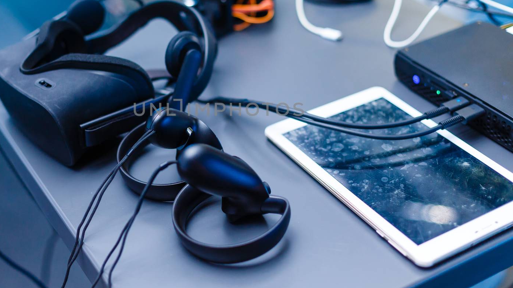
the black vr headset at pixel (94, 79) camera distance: 801 millimeters
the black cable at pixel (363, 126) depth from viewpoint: 797 millimeters
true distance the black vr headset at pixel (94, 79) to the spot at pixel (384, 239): 331 millimeters
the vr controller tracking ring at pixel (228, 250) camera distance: 684 millimeters
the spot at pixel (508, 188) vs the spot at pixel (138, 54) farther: the spot at pixel (138, 54)
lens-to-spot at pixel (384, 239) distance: 708 millimeters
